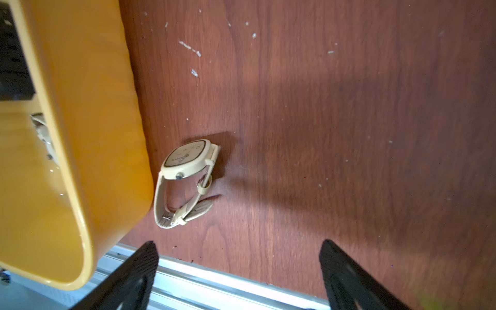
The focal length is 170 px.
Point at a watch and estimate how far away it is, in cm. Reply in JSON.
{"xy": [195, 155], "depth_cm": 11.1}
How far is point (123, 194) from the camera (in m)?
0.12
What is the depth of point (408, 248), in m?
0.11
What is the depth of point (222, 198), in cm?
13.8
